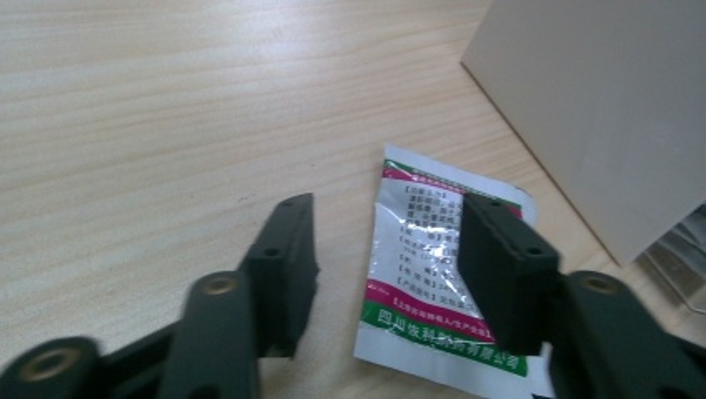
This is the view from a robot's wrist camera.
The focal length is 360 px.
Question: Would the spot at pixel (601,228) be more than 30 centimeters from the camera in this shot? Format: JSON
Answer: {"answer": false}

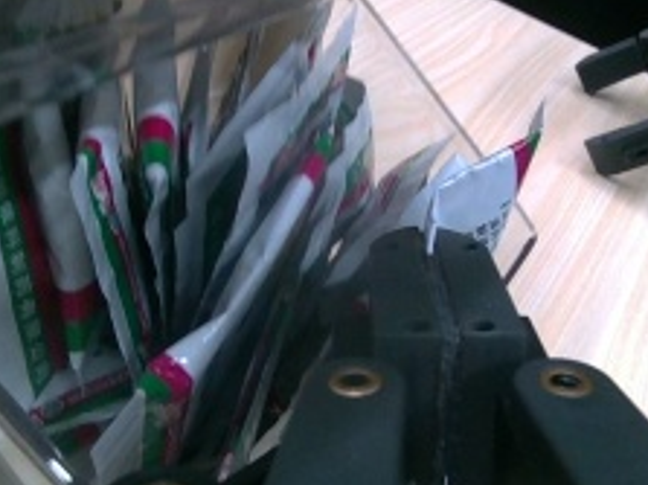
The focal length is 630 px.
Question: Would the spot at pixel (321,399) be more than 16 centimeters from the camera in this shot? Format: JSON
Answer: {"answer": false}

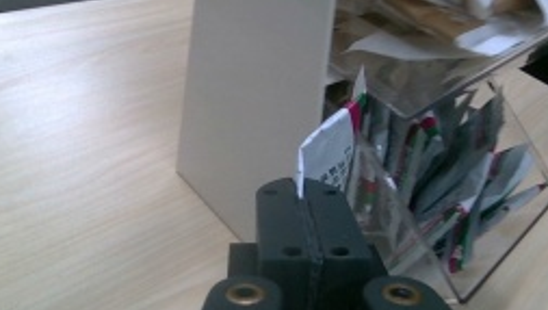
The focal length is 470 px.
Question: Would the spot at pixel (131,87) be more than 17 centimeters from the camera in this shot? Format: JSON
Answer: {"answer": true}

